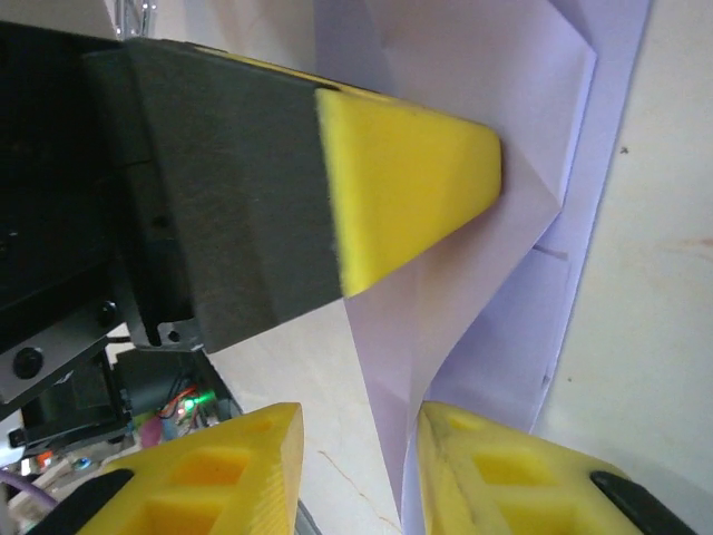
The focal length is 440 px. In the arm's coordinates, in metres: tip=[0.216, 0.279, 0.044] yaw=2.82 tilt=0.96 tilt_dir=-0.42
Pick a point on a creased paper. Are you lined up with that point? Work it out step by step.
Creased paper: pixel (490, 290)
Where the gripper would land if lowered straight down: (472, 368)
Error right in the picture ≈ 0.003 m
Error up in the picture ≈ 0.024 m
Picture right, in the arm's axes = (cos(yaw), sin(yaw)) = (cos(2.82), sin(2.82)) = (-0.949, 0.316)
Picture up, in the arm's axes = (-sin(yaw), cos(yaw)) = (-0.316, -0.949)
Move = error right × picture right + error up × picture up = 0.003 × (-0.949, 0.316) + 0.024 × (-0.316, -0.949) = (-0.010, -0.022) m
Goal = tip + move = (0.216, 0.279) + (-0.010, -0.022) = (0.206, 0.257) m
Length of the move = √((-0.010)² + (-0.022)²) = 0.024 m
Lined up (within 0.02 m)? 0.024 ≥ 0.02, so no
